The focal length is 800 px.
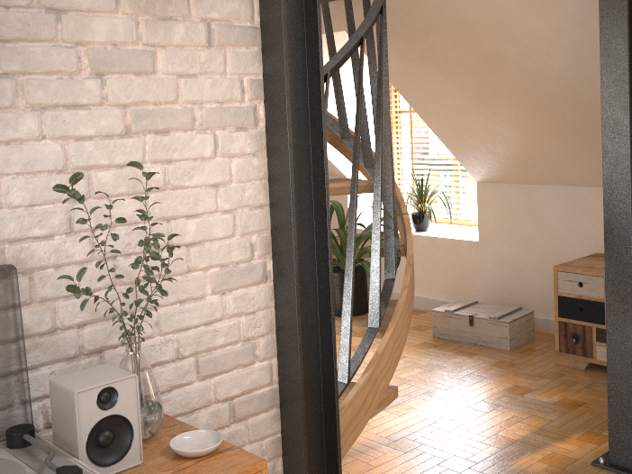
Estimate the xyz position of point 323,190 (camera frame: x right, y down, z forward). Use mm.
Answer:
(21, -130, 2225)

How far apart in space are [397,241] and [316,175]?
105 cm

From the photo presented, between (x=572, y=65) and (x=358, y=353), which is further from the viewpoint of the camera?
(x=572, y=65)

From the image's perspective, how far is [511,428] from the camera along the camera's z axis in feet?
13.7

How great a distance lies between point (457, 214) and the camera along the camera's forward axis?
663cm

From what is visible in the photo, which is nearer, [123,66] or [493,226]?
[123,66]

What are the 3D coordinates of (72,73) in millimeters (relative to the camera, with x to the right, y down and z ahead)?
(-550, -370, 1803)

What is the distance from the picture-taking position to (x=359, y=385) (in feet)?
8.83

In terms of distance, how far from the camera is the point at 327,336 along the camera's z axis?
7.54 ft

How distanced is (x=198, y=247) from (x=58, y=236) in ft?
1.22

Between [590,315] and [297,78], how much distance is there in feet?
11.0

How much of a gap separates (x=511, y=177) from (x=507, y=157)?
28 cm

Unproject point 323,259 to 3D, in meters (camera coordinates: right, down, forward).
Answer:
(0.02, 0.06, 2.27)

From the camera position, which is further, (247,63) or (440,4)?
(440,4)

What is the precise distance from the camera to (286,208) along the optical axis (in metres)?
2.16

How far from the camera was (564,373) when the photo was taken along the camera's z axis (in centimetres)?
496

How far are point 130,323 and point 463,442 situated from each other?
2531 millimetres

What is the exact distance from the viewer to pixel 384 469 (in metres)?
3.81

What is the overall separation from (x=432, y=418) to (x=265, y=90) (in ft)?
8.93

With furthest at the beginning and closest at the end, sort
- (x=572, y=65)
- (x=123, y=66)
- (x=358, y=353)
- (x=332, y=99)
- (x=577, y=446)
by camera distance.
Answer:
(x=332, y=99) → (x=572, y=65) → (x=577, y=446) → (x=358, y=353) → (x=123, y=66)

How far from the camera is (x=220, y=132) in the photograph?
6.83ft

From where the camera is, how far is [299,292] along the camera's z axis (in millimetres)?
2184

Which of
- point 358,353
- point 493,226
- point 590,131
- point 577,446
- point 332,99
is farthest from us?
point 332,99
